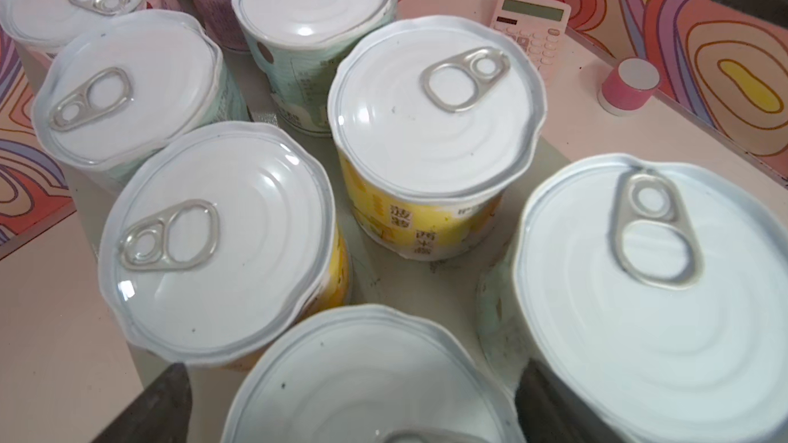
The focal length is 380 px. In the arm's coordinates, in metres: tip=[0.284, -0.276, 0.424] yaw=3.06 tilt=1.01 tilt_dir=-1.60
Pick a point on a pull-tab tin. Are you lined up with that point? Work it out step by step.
Pull-tab tin: at (75, 102)
Going straight down, the gripper lands at: (348, 390)
Error right in the picture ≈ -0.108 m
Error up in the picture ≈ 0.096 m
Picture right, in the arm's axes = (cos(yaw), sin(yaw)) = (cos(3.06), sin(3.06)) = (-0.997, 0.082)
Picture up, in the arm's axes = (-sin(yaw), cos(yaw)) = (-0.082, -0.997)
Move = error right × picture right + error up × picture up = -0.108 × (-0.997, 0.082) + 0.096 × (-0.082, -0.997) = (0.100, -0.105) m
Target = tip + move = (0.284, -0.276) + (0.100, -0.105) = (0.384, -0.381) m
Distance to move = √(0.100² + (-0.105)²) = 0.145 m
Lined up (within 0.02 m)? 0.145 ≥ 0.02, so no
